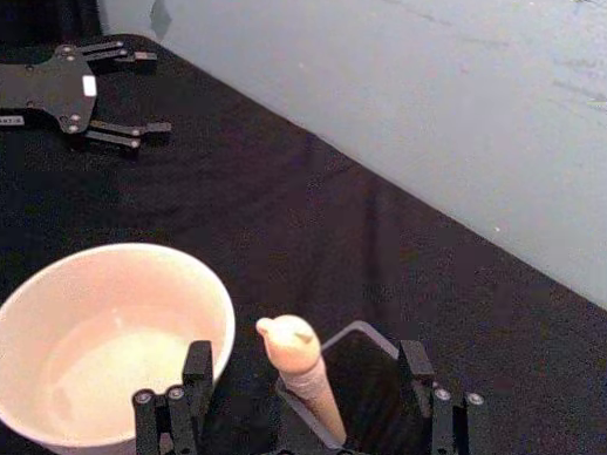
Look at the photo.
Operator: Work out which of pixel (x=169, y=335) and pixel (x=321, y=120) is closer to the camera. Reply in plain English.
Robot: pixel (x=169, y=335)
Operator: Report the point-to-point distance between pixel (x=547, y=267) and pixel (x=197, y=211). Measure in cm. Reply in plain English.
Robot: Somewhere around 33 cm.
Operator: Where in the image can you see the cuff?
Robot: I'd need a view that shows the cuff, and this one doesn't.
